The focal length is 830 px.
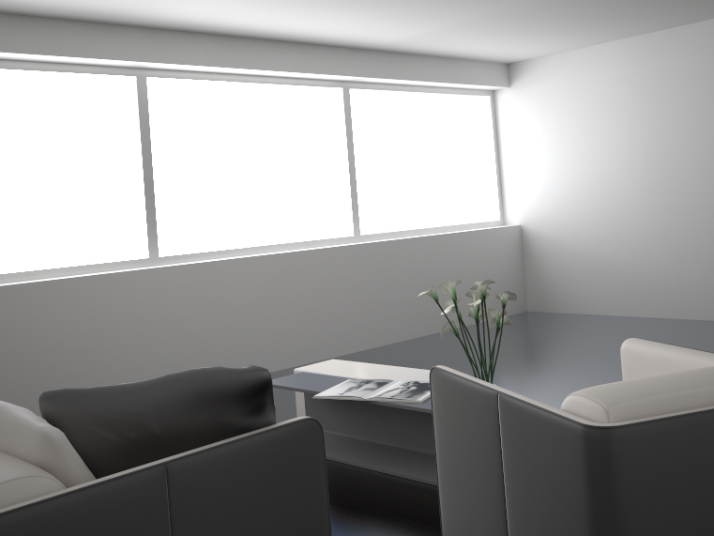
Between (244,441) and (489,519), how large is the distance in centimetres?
79

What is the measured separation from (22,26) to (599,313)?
552cm

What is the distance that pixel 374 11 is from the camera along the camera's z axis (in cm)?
552

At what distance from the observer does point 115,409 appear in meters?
1.97

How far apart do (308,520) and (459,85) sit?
20.7 ft

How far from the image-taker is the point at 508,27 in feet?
21.0

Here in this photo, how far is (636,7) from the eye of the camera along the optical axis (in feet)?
19.7

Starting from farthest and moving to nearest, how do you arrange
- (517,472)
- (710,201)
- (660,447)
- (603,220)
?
(603,220), (710,201), (517,472), (660,447)

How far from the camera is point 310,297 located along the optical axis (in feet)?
21.3

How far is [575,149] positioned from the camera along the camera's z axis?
7785mm

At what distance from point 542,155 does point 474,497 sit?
6068 mm

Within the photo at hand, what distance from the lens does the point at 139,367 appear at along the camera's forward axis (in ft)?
18.0

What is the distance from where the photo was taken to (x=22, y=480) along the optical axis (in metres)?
1.66

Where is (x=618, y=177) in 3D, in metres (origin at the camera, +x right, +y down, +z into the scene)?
(2.38, -0.82, 7.50)

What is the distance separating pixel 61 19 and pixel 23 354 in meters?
2.08

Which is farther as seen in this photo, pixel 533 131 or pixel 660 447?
pixel 533 131

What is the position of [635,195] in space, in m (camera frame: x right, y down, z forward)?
(2.49, -0.65, 7.40)

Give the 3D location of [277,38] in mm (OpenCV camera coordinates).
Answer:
(-609, -1745, 6163)

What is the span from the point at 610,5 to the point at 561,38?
1143mm

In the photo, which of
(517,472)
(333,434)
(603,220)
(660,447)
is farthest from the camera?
(603,220)

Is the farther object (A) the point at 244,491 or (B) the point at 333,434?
(B) the point at 333,434

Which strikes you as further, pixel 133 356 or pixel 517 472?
pixel 133 356

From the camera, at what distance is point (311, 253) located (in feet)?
21.3
